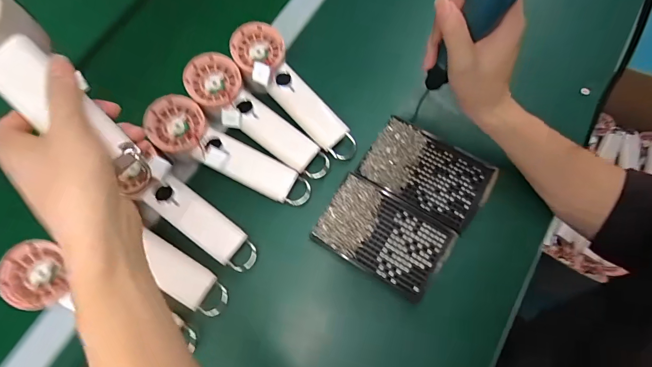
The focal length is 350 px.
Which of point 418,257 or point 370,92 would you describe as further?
point 370,92

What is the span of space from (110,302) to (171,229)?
18.5 cm

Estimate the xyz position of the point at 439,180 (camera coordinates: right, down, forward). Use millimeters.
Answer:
(131, -4, 398)

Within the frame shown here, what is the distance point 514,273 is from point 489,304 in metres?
0.05

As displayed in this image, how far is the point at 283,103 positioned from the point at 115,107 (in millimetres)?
191

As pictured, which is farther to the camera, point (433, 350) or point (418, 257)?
point (433, 350)

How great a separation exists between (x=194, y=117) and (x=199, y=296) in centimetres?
19.8

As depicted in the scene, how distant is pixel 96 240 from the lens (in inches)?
8.32

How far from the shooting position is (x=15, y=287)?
33.7 cm

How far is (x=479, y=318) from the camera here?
416 mm

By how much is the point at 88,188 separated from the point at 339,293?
31.5cm

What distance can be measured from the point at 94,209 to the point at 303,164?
225 millimetres

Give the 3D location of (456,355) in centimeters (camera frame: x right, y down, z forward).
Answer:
(15.3, 20.1, 40.5)

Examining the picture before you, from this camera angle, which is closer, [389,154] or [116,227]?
[116,227]

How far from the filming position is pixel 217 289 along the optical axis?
1.219 ft

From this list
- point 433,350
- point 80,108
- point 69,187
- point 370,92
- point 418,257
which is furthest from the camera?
point 370,92

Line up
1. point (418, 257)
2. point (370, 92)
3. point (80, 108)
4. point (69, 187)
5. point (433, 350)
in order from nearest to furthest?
point (69, 187) < point (80, 108) < point (418, 257) < point (433, 350) < point (370, 92)

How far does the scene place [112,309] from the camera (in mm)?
204

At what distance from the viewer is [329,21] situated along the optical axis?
0.70 metres

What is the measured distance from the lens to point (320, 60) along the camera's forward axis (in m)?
0.77

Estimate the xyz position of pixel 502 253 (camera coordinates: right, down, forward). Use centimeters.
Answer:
(21.7, 8.6, 42.5)

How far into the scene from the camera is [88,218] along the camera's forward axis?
21.3 centimetres

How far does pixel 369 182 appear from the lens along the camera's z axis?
392mm
